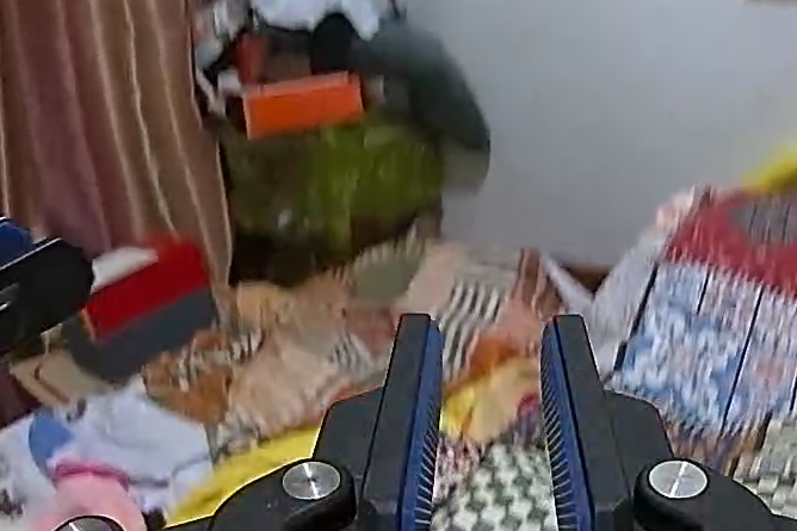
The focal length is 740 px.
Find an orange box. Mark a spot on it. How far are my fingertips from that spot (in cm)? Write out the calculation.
Where the fingertips would meet: at (485, 361), depth ≈ 12.9 cm
Orange box: at (326, 98), depth ≈ 167.4 cm
Ahead = object depth - fingertip depth = 167.4 - 12.9 = 154.5 cm
Right of the fingertips ≈ -35.2 cm
Down from the fingertips ≈ -17.4 cm
Total distance = sqrt(ahead^2 + right^2 + down^2) = sqrt(154.5^2 + (-35.2)^2 + (-17.4)^2) = 159.4 cm
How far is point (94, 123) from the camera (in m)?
1.728
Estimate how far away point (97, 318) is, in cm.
113.7
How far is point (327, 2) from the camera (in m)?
1.734
